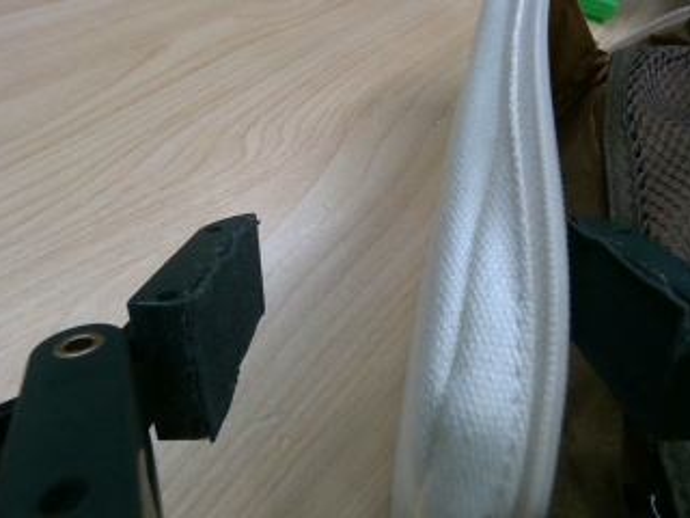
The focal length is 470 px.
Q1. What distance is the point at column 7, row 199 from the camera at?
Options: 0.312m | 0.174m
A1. 0.174m

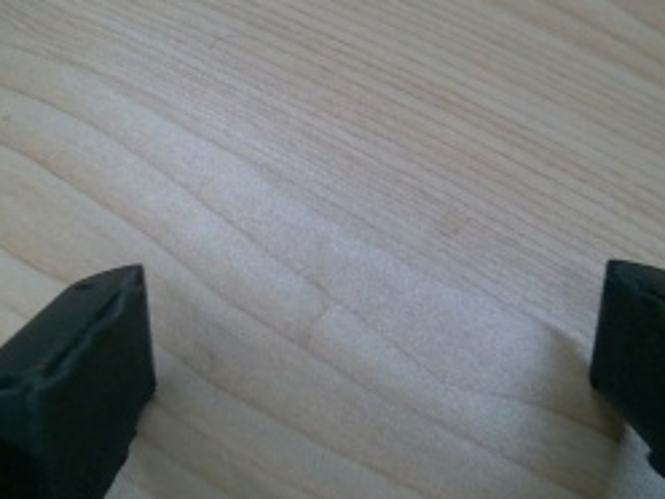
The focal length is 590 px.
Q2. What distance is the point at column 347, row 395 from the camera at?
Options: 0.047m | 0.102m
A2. 0.102m

